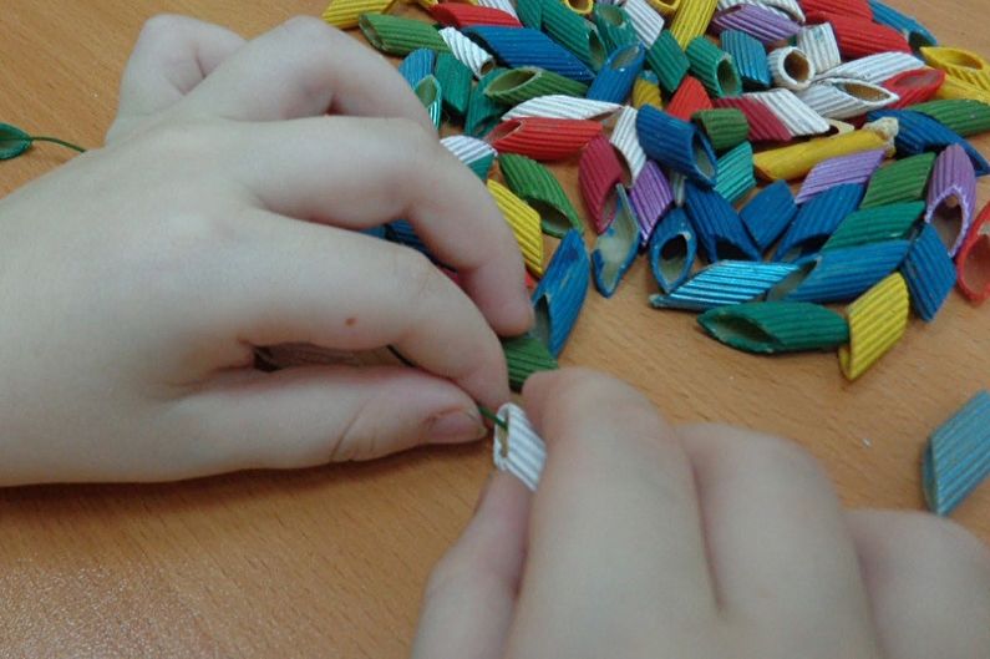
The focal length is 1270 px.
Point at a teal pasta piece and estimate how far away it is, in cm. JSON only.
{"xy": [776, 327], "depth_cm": 25.8}
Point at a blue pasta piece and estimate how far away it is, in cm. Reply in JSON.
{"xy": [725, 285], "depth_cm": 26.7}
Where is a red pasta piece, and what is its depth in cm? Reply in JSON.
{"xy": [543, 137], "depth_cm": 28.7}
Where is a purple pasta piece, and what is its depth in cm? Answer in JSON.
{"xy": [839, 173], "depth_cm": 29.0}
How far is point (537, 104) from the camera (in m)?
0.296
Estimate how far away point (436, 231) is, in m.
0.237
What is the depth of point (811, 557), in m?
0.187
